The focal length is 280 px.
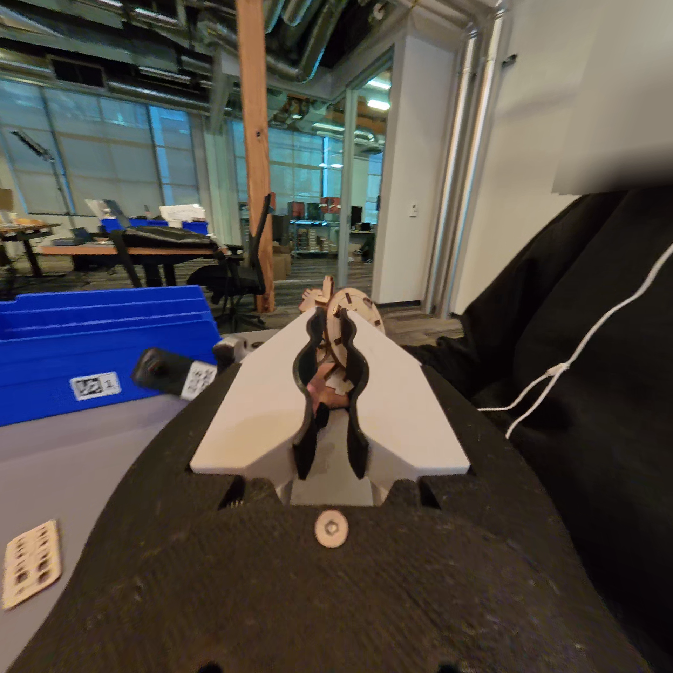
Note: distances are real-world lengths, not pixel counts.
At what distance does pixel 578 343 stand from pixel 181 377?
1.228 feet

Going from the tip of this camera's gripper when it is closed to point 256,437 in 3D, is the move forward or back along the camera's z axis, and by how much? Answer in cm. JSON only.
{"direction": "back", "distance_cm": 8.2}

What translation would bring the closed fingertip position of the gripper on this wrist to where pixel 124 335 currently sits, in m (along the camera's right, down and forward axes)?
(-0.243, 0.014, 0.171)

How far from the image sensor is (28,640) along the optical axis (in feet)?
0.52

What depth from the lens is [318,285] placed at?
13.820 feet

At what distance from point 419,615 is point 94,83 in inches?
269.75

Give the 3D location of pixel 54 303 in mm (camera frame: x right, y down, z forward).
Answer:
(-437, -51, 438)

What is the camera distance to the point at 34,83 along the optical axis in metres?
4.30

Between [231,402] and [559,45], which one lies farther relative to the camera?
[559,45]

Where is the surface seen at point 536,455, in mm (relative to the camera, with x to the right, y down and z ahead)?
(155, 93, 219)

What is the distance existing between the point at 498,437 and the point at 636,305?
0.23 metres

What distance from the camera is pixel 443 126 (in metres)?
2.77

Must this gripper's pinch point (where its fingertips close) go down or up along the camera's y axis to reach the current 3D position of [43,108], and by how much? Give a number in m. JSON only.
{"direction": "up", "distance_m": 3.773}

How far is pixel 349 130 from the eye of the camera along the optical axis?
3488mm

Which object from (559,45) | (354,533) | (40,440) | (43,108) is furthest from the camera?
(43,108)

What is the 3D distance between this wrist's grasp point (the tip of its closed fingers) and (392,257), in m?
3.16

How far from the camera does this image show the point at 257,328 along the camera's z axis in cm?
245.1

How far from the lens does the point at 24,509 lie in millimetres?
227

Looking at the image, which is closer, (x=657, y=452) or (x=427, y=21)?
(x=657, y=452)

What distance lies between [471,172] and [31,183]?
698.6 centimetres

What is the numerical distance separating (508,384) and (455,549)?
11.91 inches

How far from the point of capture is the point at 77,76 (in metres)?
4.19

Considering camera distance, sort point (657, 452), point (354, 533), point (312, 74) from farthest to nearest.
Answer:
1. point (312, 74)
2. point (657, 452)
3. point (354, 533)

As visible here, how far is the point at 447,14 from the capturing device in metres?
2.20

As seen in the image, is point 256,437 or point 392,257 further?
point 392,257

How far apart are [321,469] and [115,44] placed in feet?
18.07

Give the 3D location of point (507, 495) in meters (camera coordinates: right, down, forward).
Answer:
(0.036, 0.033, 0.059)
